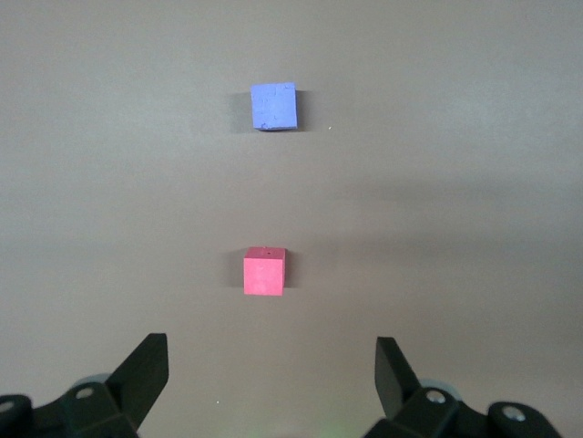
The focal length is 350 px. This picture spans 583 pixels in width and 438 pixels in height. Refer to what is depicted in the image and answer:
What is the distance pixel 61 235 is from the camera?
0.598 metres

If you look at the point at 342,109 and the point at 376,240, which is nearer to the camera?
the point at 342,109

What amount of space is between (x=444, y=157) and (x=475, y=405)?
1.498 feet

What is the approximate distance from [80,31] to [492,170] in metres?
0.671

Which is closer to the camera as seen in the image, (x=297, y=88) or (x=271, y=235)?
(x=297, y=88)

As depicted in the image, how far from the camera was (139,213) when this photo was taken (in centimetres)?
58.7

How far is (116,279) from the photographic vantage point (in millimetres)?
612

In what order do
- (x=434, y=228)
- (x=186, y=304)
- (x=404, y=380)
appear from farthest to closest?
1. (x=186, y=304)
2. (x=434, y=228)
3. (x=404, y=380)

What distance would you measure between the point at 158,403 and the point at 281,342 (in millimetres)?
269

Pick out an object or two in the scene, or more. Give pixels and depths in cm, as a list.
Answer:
- pinkish-red cube (264, 271): 54.1 cm

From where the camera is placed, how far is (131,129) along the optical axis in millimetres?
559

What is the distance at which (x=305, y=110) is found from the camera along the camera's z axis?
0.546m

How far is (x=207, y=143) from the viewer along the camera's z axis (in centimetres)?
56.0

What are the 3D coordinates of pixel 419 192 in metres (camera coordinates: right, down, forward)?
(0.201, -0.048, 0.567)

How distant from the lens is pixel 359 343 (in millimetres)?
624

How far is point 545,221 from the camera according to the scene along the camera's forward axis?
1.871 ft

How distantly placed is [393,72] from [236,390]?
607 mm

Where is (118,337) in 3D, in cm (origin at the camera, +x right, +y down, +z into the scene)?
(-31.8, 20.7, 63.5)
